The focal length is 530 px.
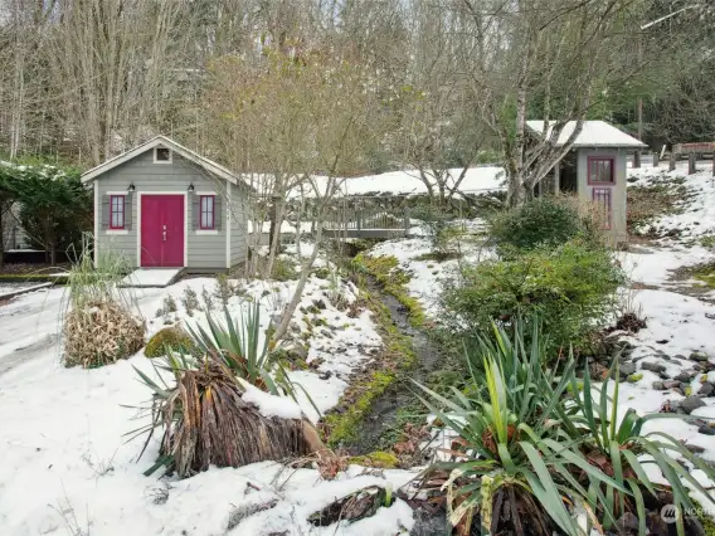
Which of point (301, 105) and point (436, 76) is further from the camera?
point (436, 76)

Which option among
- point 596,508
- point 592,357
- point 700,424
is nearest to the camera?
point 596,508

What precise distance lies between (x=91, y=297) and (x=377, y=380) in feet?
11.8

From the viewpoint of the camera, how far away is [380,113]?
1168cm

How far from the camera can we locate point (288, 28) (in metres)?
12.7

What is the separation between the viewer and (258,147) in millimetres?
10142

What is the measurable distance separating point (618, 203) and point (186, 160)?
13093 mm

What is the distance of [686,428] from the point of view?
3.87 meters

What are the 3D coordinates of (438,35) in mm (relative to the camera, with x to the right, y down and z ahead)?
(2734, -7829, 18034)

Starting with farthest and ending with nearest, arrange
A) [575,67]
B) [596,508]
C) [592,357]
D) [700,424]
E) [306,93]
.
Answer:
[575,67] > [306,93] > [592,357] > [700,424] > [596,508]

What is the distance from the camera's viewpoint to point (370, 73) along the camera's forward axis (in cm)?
1052

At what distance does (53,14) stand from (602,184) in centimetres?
2057

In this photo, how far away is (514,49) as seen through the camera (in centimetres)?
1573

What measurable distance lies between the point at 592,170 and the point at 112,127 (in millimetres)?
16968

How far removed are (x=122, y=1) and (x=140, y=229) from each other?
35.7ft

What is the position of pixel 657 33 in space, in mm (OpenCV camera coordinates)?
(6204, -4853, 11114)

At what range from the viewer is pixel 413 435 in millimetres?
5132

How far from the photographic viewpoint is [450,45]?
18.3m

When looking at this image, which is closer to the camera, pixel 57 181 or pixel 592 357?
pixel 592 357

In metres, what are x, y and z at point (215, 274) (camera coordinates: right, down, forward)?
(-3.58, 0.17, 13.46)

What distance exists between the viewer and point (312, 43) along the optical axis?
397 inches

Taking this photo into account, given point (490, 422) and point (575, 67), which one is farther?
point (575, 67)

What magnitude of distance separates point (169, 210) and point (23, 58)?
878 cm
